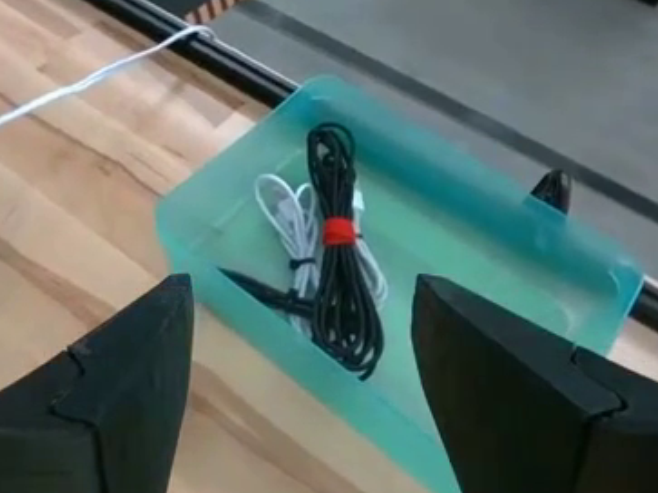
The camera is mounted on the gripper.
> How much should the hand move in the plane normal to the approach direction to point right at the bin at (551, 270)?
You'd move 0.194 m right and 0.131 m down.
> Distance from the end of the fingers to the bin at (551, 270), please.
The gap is 0.359 m.
